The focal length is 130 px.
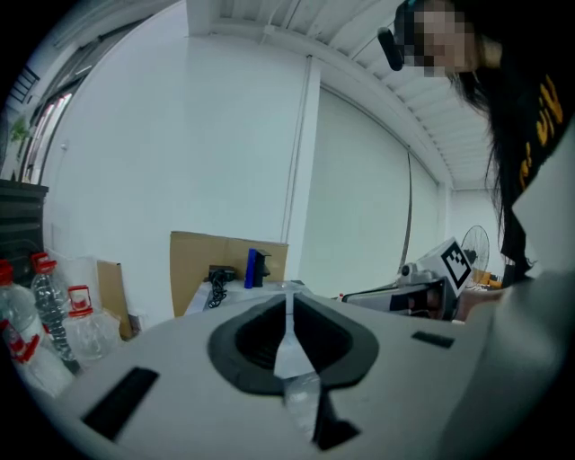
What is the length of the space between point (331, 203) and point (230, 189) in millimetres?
740

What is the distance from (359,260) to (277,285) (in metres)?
0.931

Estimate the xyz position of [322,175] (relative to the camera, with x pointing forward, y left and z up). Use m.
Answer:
(0.991, -0.256, 0.413)

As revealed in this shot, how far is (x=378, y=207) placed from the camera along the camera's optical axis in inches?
49.34

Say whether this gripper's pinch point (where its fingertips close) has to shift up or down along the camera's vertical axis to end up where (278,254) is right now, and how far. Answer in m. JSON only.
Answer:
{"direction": "down", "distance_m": 0.081}

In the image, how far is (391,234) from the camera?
1.368 m

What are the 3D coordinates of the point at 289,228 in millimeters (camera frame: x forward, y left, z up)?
(730, -5, 2)

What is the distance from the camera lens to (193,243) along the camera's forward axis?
579 mm

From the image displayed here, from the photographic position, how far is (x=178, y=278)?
0.552 meters

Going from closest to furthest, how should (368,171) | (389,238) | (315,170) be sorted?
(315,170), (368,171), (389,238)

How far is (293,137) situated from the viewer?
73.7 cm

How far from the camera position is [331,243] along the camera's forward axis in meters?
1.060

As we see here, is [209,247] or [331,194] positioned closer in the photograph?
[209,247]

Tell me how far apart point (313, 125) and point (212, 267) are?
0.996m

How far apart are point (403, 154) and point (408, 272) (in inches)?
88.35

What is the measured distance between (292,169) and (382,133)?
4.916 ft

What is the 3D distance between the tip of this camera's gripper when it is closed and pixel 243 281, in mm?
588

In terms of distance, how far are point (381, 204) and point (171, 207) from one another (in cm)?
173.0

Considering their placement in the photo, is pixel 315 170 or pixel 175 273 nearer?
pixel 175 273

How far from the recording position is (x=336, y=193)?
3.434 feet

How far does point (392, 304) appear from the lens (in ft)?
0.380

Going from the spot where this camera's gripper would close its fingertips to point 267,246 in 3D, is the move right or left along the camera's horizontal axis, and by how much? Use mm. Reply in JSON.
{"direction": "left", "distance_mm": 118}

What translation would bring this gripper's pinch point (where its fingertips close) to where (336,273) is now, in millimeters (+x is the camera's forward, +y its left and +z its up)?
(995, -403, -332)

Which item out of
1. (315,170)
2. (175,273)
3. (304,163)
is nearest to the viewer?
(175,273)

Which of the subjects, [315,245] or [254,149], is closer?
[254,149]

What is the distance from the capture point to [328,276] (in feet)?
3.529

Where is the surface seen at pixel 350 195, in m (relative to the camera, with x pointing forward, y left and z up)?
(1.103, -0.539, 0.293)
